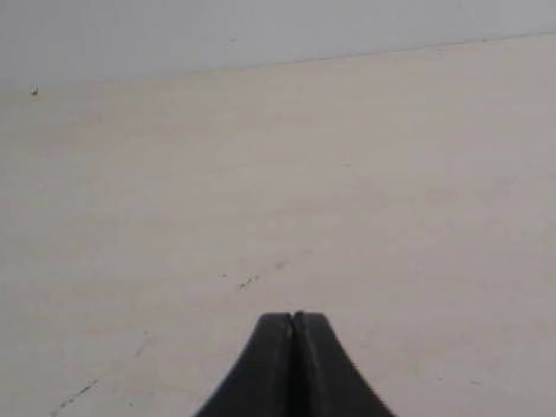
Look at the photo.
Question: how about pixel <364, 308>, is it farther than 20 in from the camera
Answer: No

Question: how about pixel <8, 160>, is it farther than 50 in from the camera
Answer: No

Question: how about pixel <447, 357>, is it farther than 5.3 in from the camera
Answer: Yes

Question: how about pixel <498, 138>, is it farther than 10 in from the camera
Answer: Yes

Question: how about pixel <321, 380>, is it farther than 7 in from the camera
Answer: No

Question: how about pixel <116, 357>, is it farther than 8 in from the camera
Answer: Yes

